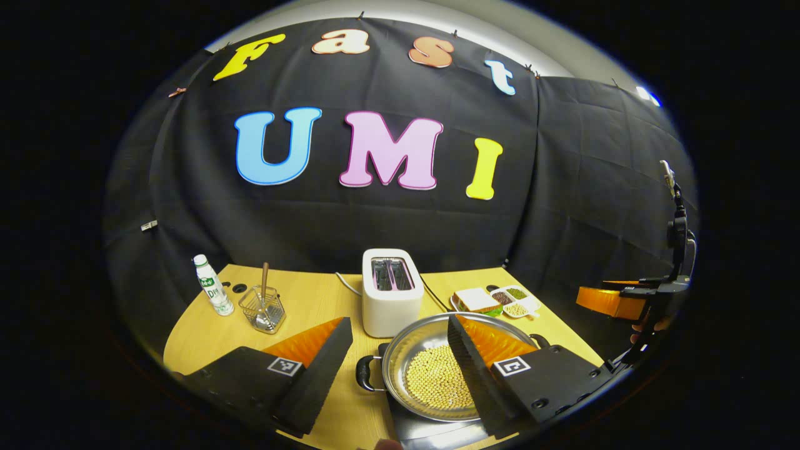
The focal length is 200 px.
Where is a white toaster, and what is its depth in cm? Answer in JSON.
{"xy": [392, 292], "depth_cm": 37.1}
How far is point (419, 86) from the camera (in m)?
0.58
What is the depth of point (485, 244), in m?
0.95
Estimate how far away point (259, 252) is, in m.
0.67
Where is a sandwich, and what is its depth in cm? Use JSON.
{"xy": [473, 300], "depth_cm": 48.3}
